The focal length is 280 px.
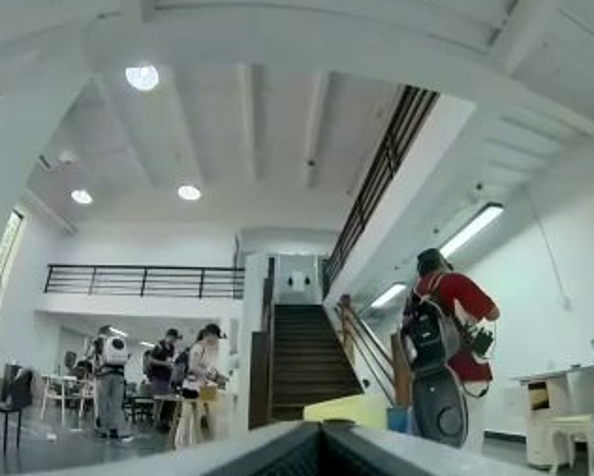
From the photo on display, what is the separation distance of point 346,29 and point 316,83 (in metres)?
4.743

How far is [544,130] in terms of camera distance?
73.64 inches

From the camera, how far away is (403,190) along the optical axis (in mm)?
2652

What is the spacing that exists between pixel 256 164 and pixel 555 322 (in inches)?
292.97

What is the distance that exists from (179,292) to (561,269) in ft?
24.509

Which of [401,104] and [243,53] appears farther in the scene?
[401,104]

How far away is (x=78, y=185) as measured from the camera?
716.6 cm

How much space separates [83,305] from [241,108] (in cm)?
620.5

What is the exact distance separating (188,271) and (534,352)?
7262 mm

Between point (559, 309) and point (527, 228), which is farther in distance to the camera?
point (527, 228)

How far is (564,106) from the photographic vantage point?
1414mm

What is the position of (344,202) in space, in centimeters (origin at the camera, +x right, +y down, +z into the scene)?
(142.5, -108.9, 846.9)

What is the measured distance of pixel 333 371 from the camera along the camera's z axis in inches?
149.70

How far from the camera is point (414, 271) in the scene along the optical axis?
14.713ft

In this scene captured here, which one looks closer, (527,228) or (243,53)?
(243,53)

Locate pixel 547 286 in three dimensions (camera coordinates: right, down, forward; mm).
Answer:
(2364, 388, 2073)

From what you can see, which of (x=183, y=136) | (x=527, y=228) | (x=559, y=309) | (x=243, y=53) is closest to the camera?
(x=243, y=53)

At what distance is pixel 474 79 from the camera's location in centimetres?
140.6

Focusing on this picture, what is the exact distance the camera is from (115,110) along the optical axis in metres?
5.465

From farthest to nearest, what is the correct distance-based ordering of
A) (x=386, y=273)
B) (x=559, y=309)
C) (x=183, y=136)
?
(x=183, y=136), (x=386, y=273), (x=559, y=309)

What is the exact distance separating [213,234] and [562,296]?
758.9cm

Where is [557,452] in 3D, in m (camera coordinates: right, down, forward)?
(1.833, 1.454, 1.161)

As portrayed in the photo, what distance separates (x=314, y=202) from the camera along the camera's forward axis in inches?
329.74
